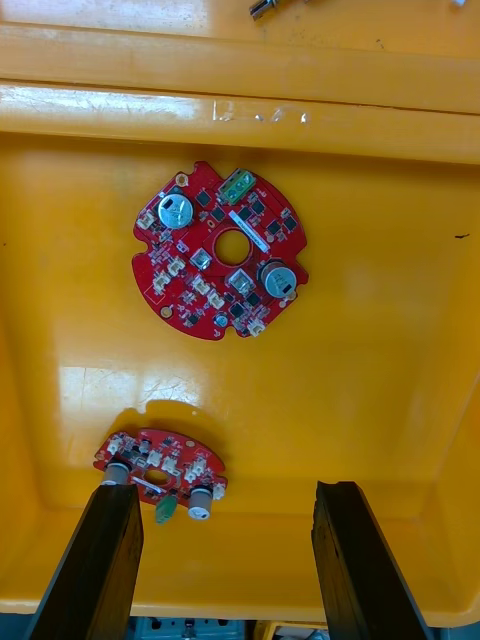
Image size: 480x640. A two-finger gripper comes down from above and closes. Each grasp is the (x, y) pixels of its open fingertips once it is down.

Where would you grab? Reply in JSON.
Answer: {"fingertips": [[119, 240], [235, 344]]}

